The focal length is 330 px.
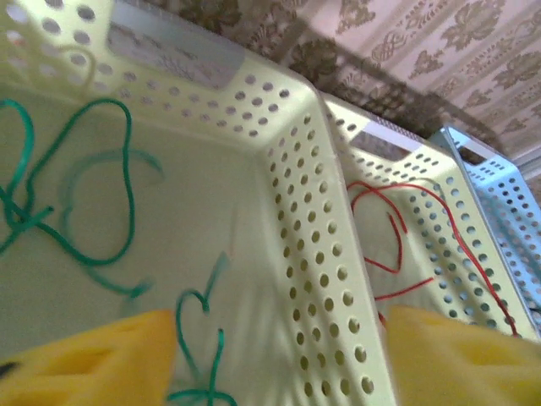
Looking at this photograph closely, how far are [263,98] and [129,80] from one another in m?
0.092

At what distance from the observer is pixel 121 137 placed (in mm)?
227

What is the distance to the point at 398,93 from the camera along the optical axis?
476 mm

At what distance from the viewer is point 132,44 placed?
7.60 inches

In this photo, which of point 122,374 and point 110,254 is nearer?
point 122,374

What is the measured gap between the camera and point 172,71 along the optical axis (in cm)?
21.3

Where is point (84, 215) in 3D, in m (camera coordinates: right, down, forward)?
(-0.111, 0.007, 0.192)

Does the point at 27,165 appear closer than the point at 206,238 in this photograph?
Yes

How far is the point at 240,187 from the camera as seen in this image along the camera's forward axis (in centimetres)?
26.8

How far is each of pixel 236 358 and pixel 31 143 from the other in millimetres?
176

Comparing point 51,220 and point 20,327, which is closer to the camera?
point 20,327

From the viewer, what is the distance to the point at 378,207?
37.8 cm

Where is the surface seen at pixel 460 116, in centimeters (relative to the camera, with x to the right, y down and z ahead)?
(31.0, -14.5, 54.1)

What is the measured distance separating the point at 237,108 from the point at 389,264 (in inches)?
8.68

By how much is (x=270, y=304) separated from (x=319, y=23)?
0.307 m

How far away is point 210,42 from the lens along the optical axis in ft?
0.665

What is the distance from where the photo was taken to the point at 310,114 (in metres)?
0.246
